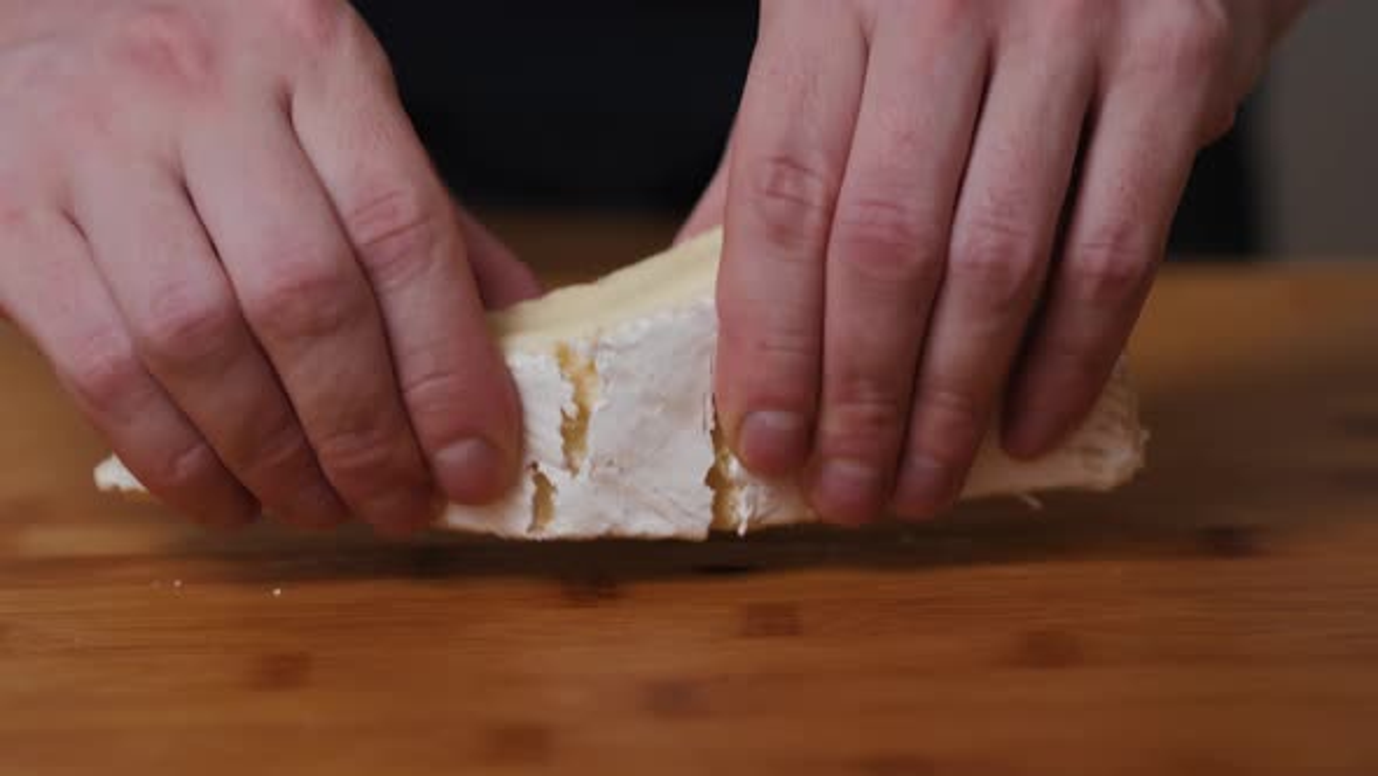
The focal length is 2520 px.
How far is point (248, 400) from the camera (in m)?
0.382
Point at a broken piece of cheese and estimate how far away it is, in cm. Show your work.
Location: (664, 421)
Edge pixels: (103, 463), (1140, 449)
Apparent size = √((1140 − 103)² + (463 − 449)²) = 1037 px
Real size ≈ 16.5 cm
Distance from the camera = focal length × real size ÷ apparent size = 2520 × 16.5 ÷ 1037 = 40.1 cm
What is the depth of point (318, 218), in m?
0.374
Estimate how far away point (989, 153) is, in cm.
37.5
